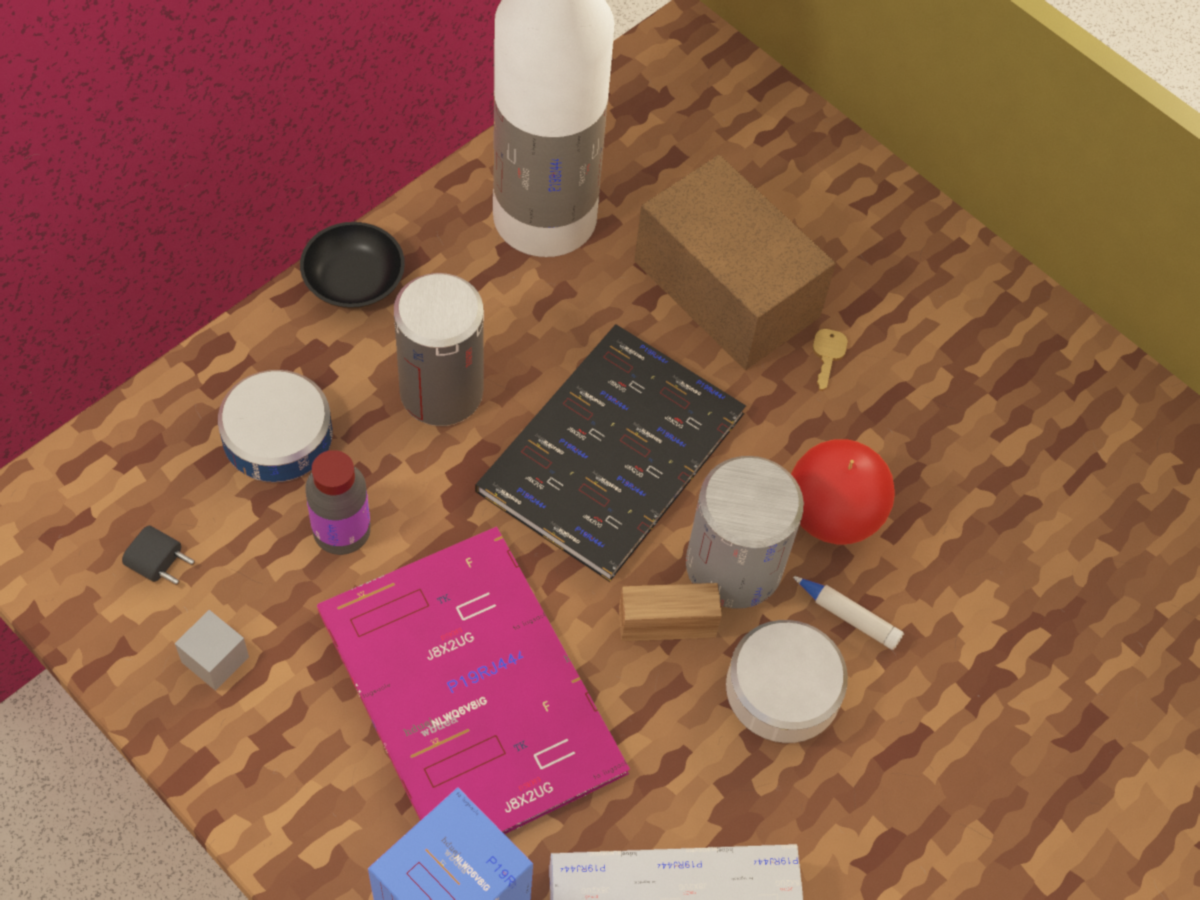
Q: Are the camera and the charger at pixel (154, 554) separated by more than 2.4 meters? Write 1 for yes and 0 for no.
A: 0
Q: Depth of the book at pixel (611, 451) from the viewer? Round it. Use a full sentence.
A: The book at pixel (611, 451) appears at a camera distance of 1.4 meters.
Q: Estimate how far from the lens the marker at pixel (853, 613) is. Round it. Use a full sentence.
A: Looking through the camera, the marker at pixel (853, 613) is about 1.4 meters away.
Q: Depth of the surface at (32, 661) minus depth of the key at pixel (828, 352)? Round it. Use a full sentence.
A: From the viewpoint, the surface at (32, 661) is farther than the key at pixel (828, 352) by approximately 0.6 meters.
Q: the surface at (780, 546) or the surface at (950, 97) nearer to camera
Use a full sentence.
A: Of the surface at (780, 546) and the surface at (950, 97), nearest the camera position is the surface at (780, 546).
